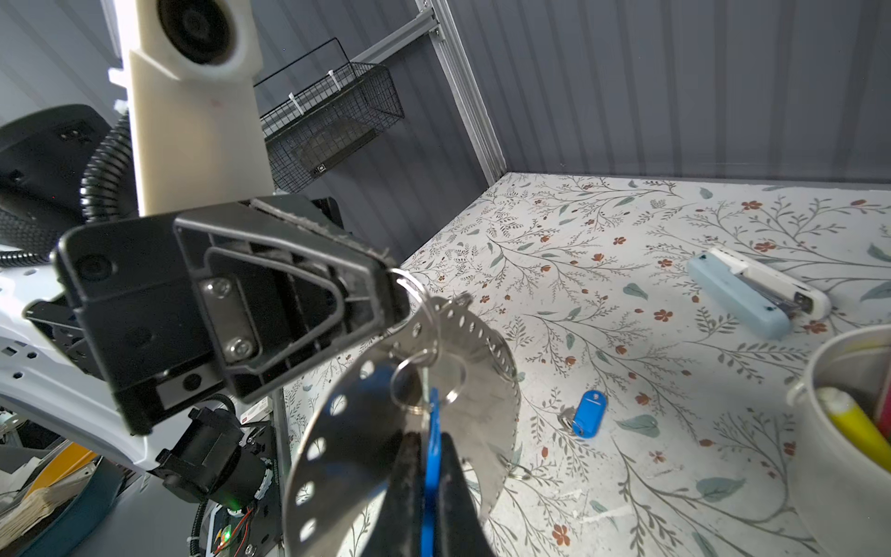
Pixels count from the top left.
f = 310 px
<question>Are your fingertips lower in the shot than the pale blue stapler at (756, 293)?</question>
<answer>Yes.</answer>
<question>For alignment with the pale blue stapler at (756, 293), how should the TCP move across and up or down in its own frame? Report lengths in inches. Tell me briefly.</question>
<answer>You'd move 12.1 inches right and 2.4 inches down.</answer>
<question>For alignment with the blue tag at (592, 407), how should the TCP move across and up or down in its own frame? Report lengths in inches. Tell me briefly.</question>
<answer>Shift 6.5 inches right and 6.6 inches down.</answer>
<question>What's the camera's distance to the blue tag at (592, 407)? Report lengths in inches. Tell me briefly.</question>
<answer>Depth: 12.3 inches.</answer>
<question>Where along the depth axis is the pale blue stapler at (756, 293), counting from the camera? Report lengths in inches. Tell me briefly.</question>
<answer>11.4 inches, roughly.</answer>
